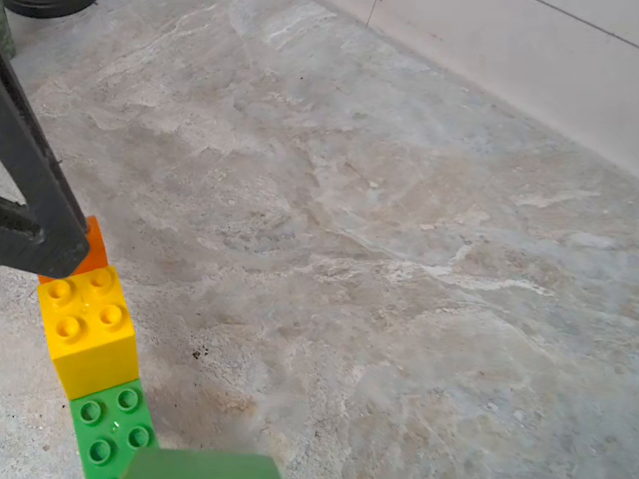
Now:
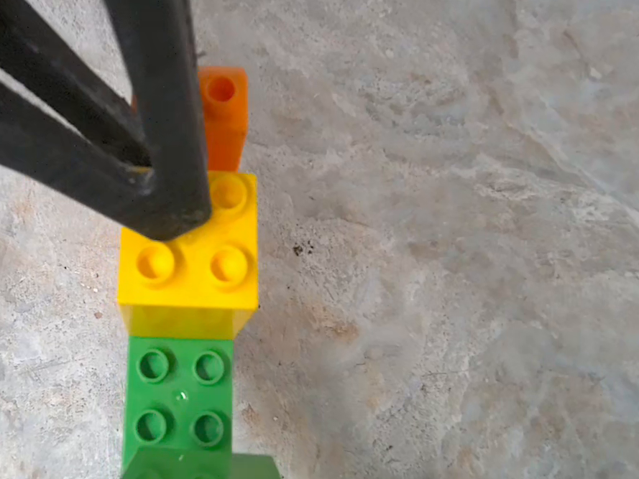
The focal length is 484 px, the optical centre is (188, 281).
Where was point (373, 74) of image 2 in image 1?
[225, 218]
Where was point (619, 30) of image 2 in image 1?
[381, 155]
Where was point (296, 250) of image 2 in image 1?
[195, 354]
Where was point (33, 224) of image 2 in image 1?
out of view
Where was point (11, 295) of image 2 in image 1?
out of view
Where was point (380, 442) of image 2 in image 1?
out of view
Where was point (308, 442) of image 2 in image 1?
out of view
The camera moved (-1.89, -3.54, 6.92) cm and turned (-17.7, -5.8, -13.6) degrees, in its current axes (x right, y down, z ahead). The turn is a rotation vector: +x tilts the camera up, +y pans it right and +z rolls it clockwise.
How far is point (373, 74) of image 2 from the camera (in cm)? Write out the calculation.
In image 1: (225, 218)
Lens distortion: small, but non-square pixels can throw off triangulation
Depth by eye ≈ 29.5 cm
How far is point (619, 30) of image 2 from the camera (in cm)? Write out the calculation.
In image 1: (381, 155)
Lens distortion: small, but non-square pixels can throw off triangulation
Depth by eye ≈ 31.0 cm
